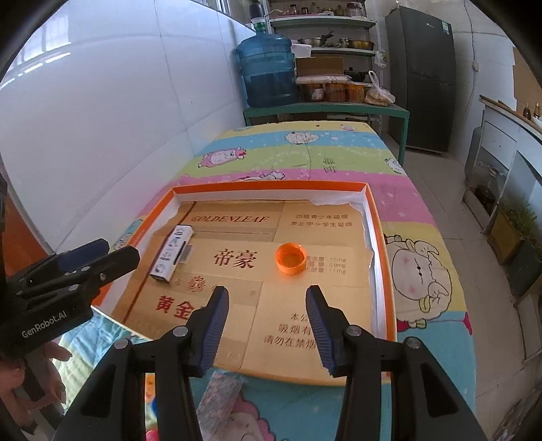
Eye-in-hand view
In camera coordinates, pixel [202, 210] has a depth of 31 centimeters.
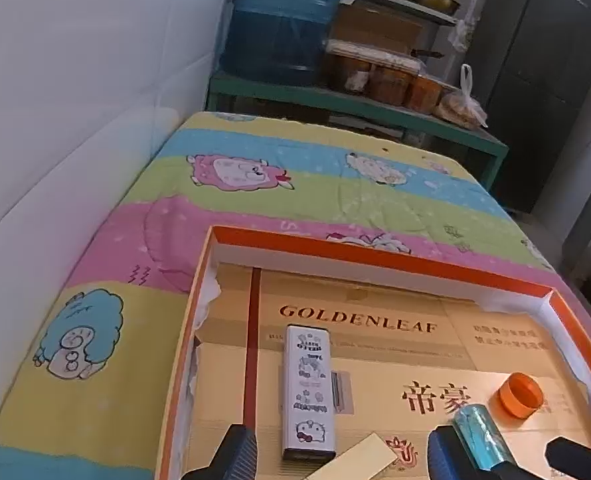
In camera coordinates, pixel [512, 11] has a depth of 163 centimeters.
